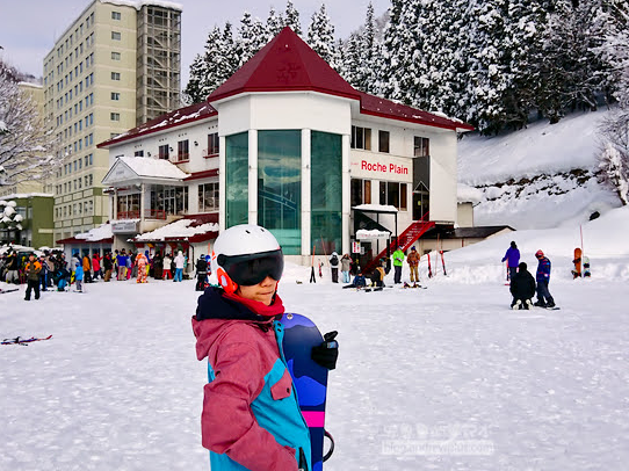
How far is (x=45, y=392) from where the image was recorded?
7511 mm

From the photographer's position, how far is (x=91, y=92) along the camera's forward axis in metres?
70.7

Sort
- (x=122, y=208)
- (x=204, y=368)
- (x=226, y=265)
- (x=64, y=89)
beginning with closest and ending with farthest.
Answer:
(x=226, y=265), (x=204, y=368), (x=122, y=208), (x=64, y=89)

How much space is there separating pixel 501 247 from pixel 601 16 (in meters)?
24.7

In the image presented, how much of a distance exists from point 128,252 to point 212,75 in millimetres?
22139

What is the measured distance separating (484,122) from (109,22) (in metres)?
42.7

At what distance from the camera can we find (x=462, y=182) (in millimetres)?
51739

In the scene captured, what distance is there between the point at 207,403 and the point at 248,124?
32.8 meters

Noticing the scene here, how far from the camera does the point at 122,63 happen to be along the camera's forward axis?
70.7m

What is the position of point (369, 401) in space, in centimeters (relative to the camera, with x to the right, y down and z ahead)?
(59, 179, 685)

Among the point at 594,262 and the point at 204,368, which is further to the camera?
the point at 594,262

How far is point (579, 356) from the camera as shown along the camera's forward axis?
29.9 feet

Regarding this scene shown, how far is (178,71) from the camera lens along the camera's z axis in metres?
72.0

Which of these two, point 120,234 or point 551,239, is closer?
point 551,239

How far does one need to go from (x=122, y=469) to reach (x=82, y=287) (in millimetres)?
24233

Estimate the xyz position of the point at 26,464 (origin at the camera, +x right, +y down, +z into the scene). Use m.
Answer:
(-2.30, 1.83, 5.09)

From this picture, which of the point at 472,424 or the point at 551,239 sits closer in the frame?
the point at 472,424

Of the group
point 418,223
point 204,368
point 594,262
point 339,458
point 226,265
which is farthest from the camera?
point 418,223

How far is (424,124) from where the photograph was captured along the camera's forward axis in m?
41.2

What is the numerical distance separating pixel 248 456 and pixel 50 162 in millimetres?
40101

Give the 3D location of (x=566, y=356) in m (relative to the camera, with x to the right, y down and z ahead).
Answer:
(3.63, 1.74, 9.15)

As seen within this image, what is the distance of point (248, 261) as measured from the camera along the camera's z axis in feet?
7.21

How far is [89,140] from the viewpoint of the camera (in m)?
71.3
